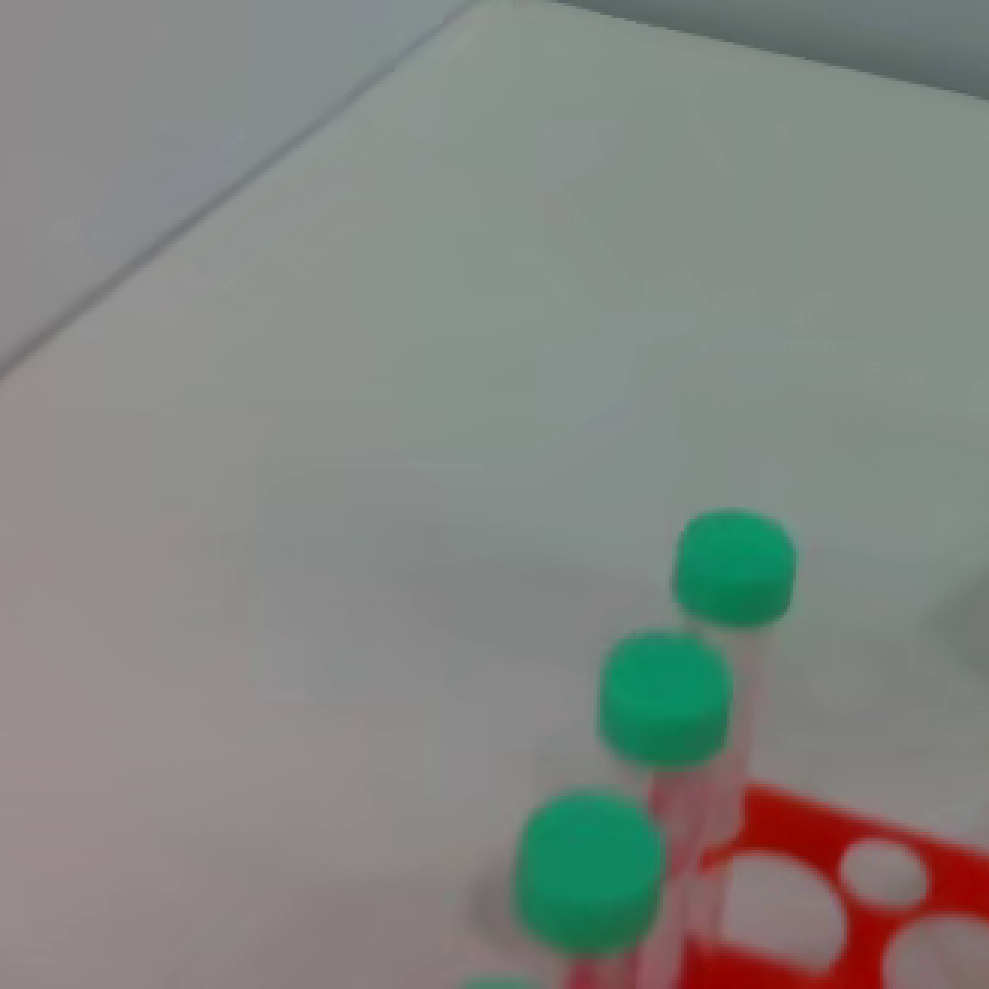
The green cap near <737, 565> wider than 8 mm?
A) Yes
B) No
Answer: A)
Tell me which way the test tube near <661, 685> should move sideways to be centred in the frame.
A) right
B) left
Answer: B)
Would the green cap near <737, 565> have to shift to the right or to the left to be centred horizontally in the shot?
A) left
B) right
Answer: A)
